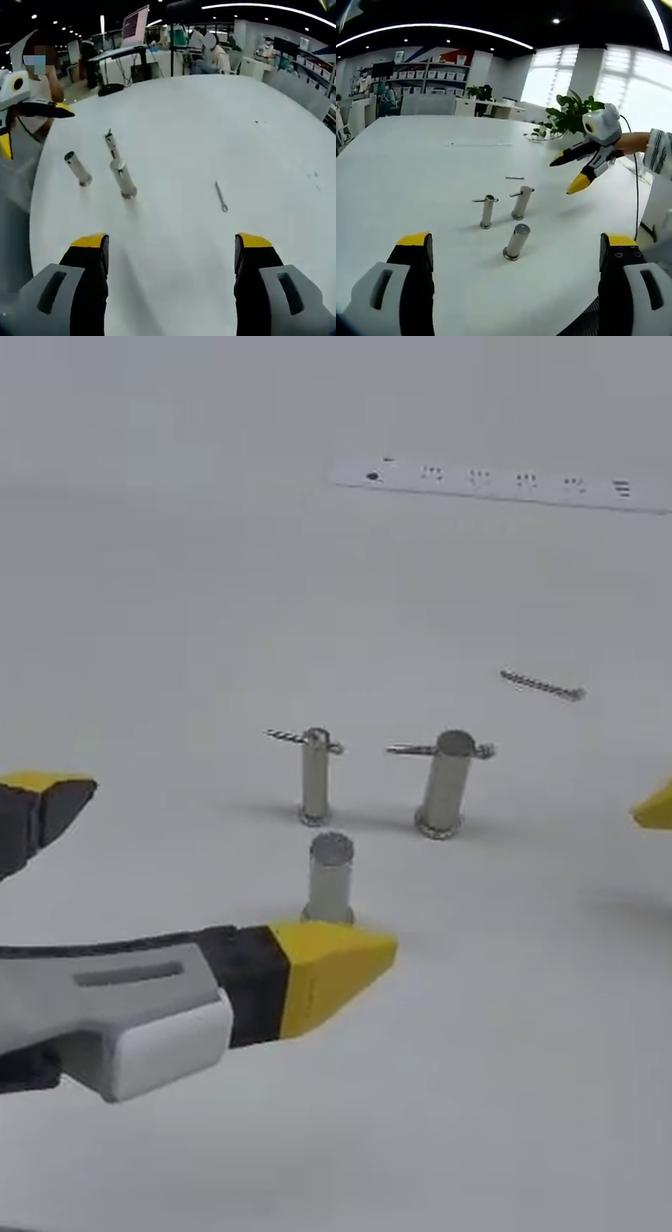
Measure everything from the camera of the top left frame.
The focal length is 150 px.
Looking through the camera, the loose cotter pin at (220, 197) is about 0.209 metres away.
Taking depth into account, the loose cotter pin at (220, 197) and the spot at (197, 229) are 0.061 metres apart.
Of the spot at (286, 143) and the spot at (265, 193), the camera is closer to the spot at (265, 193).
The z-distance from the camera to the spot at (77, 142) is 0.312 metres.
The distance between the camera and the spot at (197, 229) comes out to 0.179 metres.
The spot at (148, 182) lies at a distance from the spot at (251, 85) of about 0.767 metres.
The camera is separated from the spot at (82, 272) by 0.046 metres.
